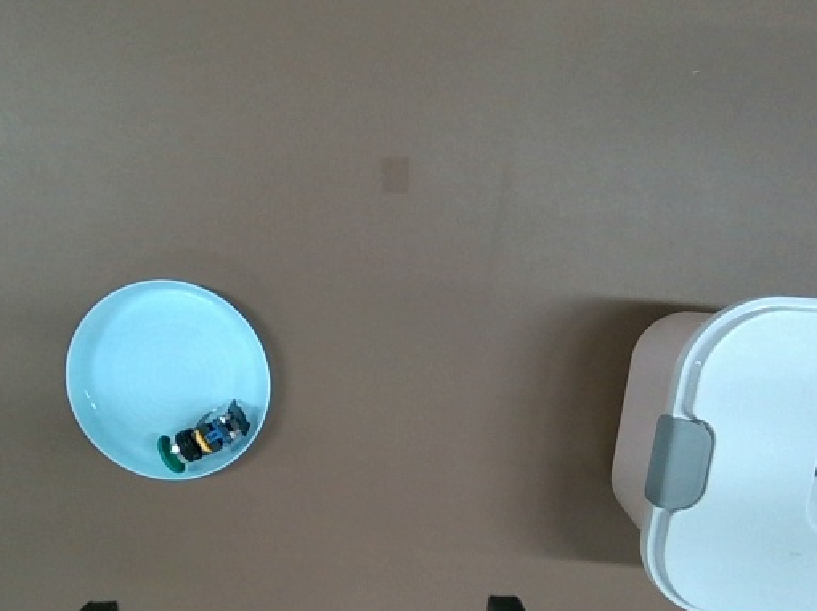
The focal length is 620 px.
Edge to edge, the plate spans 0.185 metres.
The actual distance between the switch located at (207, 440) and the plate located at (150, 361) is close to 0.091 metres.
